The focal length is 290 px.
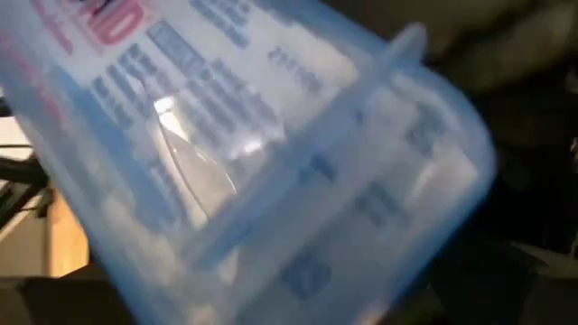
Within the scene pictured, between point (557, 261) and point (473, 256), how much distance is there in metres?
0.016

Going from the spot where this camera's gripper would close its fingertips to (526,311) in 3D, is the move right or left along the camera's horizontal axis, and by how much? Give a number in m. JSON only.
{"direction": "right", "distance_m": 0.038}

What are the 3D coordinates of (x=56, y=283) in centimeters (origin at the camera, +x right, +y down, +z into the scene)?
(-3.2, 1.6, 3.9)

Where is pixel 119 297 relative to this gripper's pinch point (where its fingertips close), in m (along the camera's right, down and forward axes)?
(-0.041, 0.005, -0.058)

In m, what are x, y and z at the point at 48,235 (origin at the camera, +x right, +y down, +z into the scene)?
(-0.385, 0.114, 0.457)

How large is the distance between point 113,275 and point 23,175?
60.5 centimetres

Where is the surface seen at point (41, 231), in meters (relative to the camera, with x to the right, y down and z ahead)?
(-0.409, 0.111, 0.471)

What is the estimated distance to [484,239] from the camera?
7.1cm

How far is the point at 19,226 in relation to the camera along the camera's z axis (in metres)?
0.515

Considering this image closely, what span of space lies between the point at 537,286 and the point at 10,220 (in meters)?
0.736

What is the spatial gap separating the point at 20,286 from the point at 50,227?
1.841 feet

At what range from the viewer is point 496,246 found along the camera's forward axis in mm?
68

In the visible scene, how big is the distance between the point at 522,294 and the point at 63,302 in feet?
0.271

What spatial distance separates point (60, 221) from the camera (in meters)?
0.449

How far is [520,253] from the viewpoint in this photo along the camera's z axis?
6.4 centimetres

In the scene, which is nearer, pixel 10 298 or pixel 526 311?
pixel 10 298

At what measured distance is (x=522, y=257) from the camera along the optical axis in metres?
0.063

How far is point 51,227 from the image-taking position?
45.9 centimetres

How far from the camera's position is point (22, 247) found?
1.609ft

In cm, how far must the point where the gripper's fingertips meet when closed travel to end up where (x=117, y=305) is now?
7.2

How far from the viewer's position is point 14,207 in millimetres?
512

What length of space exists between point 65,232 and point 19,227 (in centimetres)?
16.7
